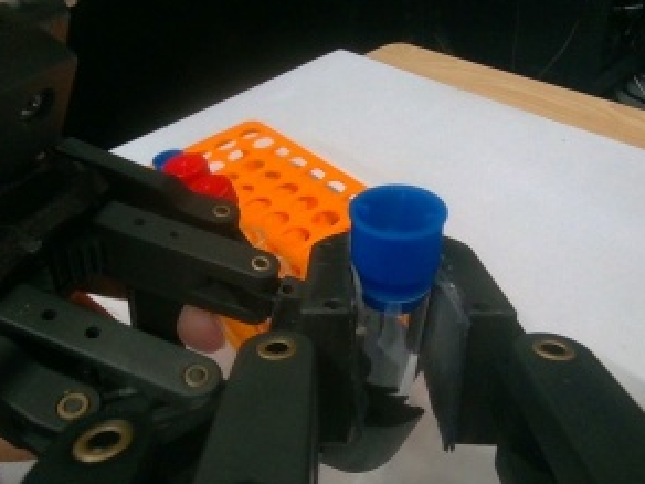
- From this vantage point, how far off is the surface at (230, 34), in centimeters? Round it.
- 117 centimeters
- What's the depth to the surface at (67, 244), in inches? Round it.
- 5 inches
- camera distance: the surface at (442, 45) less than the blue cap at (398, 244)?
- No
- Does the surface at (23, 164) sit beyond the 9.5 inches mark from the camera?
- No
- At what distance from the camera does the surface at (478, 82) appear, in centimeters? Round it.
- 54 centimeters
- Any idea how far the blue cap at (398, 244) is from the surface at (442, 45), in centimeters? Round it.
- 172 centimeters
